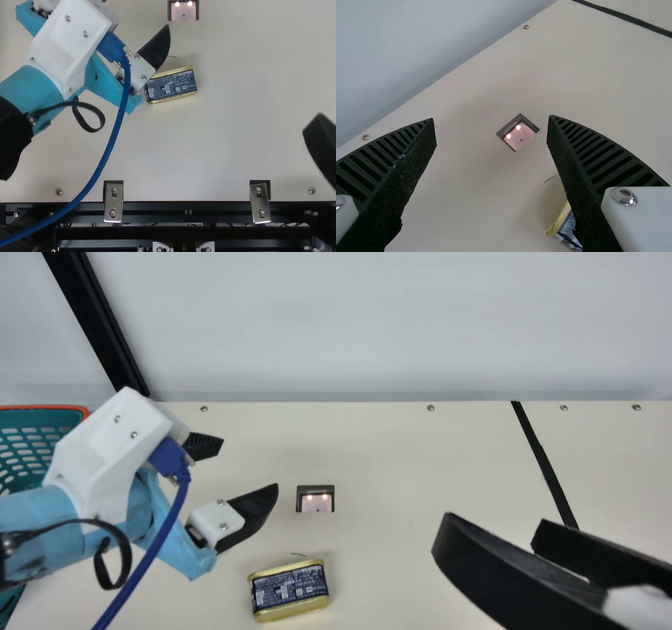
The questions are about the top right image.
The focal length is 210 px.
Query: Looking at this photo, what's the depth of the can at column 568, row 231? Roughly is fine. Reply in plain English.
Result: I'd estimate 222mm.
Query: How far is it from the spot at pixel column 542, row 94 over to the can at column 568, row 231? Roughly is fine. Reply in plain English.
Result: ~256mm
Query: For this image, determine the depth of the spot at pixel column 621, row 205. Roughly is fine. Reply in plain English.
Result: Roughly 65mm from the viewpoint.
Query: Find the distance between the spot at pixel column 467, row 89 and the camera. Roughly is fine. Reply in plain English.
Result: Around 438mm.
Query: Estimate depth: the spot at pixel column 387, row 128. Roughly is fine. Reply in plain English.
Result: It's about 406mm away.
